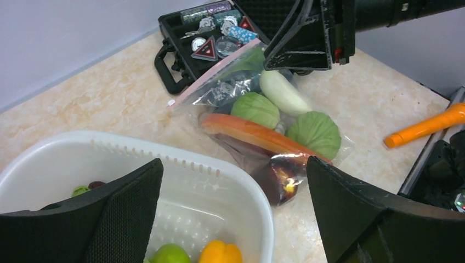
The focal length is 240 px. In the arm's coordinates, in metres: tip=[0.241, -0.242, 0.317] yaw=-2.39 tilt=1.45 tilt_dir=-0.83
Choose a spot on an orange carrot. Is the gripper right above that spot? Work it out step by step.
Orange carrot: pixel (226, 124)
Spot straight below the gripper: (229, 239)
Offset right in the image ≈ -0.008 m
Offset up in the image ≈ 0.176 m
Image right, in the arm's axes = (cos(yaw), sin(yaw)) = (cos(-2.39), sin(-2.39)) = (-0.731, -0.683)
Image up, in the arm's axes = (-sin(yaw), cos(yaw)) = (0.683, -0.731)
Move = offset right * image right + offset up * image up = -0.008 * (-0.731, -0.683) + 0.176 * (0.683, -0.731) = (0.126, -0.123) m
New position = tip + move = (0.241, -0.242) + (0.126, -0.123) = (0.367, -0.365) m
Length of the move = sqrt(0.126^2 + (-0.123)^2) = 0.176 m
Lined up (within 0.02 m)? 0.176 >= 0.02, so no
